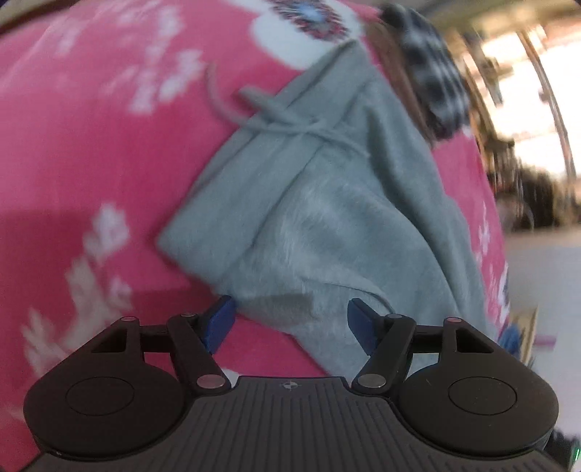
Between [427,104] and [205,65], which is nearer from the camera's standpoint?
[205,65]

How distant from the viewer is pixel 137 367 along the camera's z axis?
6.0 centimetres

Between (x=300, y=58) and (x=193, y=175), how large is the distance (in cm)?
18.4

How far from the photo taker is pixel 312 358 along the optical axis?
19.9 cm

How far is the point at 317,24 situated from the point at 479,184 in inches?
22.12

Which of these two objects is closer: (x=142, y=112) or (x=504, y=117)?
(x=142, y=112)

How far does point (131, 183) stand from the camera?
0.149 meters

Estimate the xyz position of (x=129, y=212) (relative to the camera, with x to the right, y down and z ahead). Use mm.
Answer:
(-102, -15, 149)

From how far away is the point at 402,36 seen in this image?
30.7cm

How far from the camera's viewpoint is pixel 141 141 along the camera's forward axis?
15.3 centimetres

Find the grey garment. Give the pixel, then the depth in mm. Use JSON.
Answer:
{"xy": [327, 203], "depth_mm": 198}

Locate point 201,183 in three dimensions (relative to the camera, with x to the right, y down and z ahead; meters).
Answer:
(-0.060, -0.036, 0.171)

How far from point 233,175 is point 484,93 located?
2.023 meters

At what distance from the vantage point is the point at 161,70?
161 mm

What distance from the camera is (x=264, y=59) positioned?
218mm

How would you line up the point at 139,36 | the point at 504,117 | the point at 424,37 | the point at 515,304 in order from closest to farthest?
the point at 139,36
the point at 424,37
the point at 515,304
the point at 504,117

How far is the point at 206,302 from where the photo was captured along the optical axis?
6.58 inches

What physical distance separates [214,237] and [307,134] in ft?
0.367
